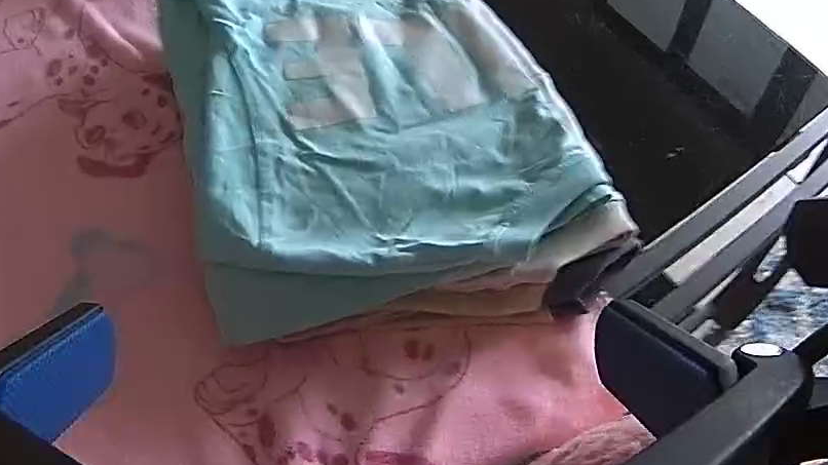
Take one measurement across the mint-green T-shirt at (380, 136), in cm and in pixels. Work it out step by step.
Real span ≈ 21.8 cm
Edge pixels: (185, 157), (575, 117)
Span in pixels = √((575 − 185)² + (157 − 117)²) = 392 px
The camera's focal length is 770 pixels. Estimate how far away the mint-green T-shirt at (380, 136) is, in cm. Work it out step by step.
Distance = focal length × real span / span in pixels = 770 × 21.8 / 392 = 42.8 cm
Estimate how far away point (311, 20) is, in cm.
45.8
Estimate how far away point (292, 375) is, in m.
0.363
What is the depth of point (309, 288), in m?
0.357
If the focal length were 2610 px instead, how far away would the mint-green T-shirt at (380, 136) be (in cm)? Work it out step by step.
Distance = focal length × real span / span in pixels = 2610 × 21.8 / 392 = 145.1 cm
